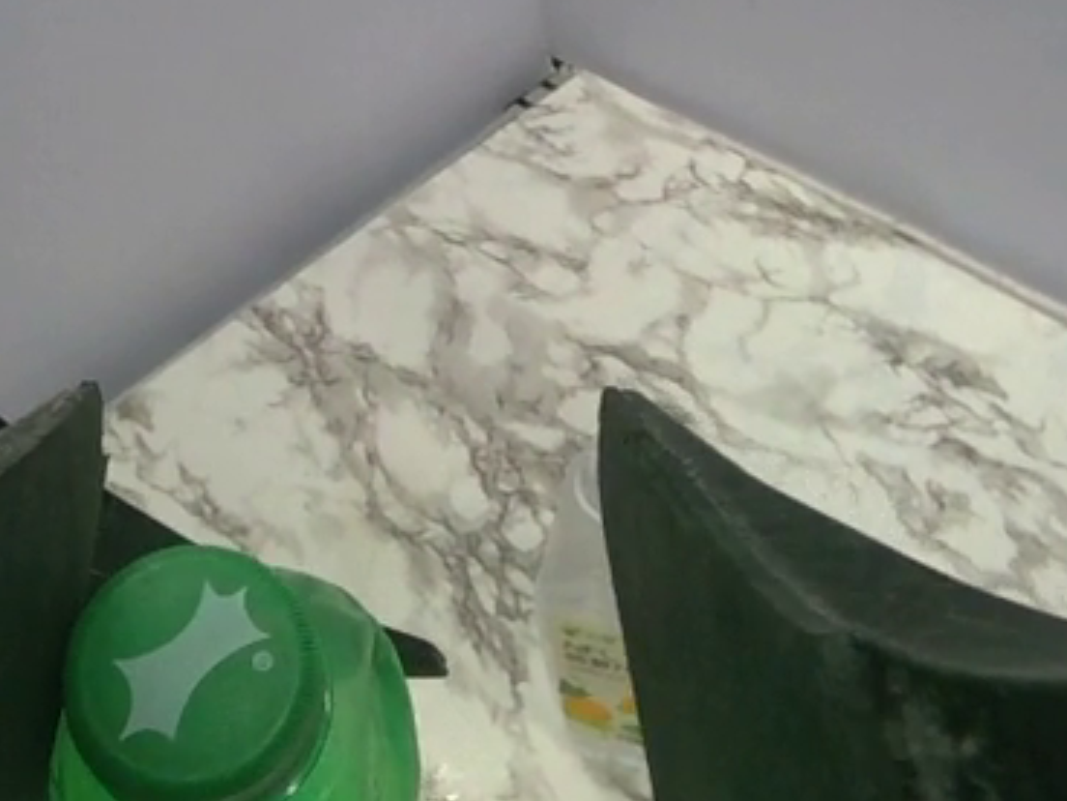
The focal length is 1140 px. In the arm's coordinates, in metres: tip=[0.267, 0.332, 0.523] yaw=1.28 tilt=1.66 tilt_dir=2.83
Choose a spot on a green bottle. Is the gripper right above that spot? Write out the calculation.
Green bottle: at (233, 767)
Going straight down, the gripper lands: below the picture
Gap right in the picture: about -0.013 m
Gap up in the picture: about -0.043 m (measured parallel to the ground, though from here the point appears above the landing spot)
Picture right, in the arm's axes = (cos(yaw), sin(yaw)) = (cos(1.28), sin(1.28)) = (0.287, 0.958)
Picture up, in the arm's axes = (-sin(yaw), cos(yaw)) = (-0.958, 0.287)
Move = gap right * picture right + gap up * picture up = -0.013 * (0.287, 0.958) + (-0.043) * (-0.958, 0.287) = (0.037, -0.025) m
Goal = tip + move = (0.267, 0.332) + (0.037, -0.025) = (0.304, 0.307) m
Distance to move = sqrt(0.037^2 + (-0.025)^2) = 0.045 m
Lined up (within 0.02 m)? 0.045 >= 0.02, so no
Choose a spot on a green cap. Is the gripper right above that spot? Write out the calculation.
Green cap: at (195, 680)
Going straight down, the gripper lands: below the picture
Gap right in the picture: about -0.017 m
Gap up in the picture: about -0.034 m (measured parallel to the ground, though from here the point appears above the landing spot)
Picture right, in the arm's axes = (cos(yaw), sin(yaw)) = (cos(1.28), sin(1.28)) = (0.287, 0.958)
Picture up, in the arm's axes = (-sin(yaw), cos(yaw)) = (-0.958, 0.287)
Move = gap right * picture right + gap up * picture up = -0.017 * (0.287, 0.958) + (-0.034) * (-0.958, 0.287) = (0.028, -0.026) m
Goal = tip + move = (0.267, 0.332) + (0.028, -0.026) = (0.295, 0.306) m
Distance to move = sqrt(0.028^2 + (-0.026)^2) = 0.038 m
Lined up (within 0.02 m)? 0.038 >= 0.02, so no
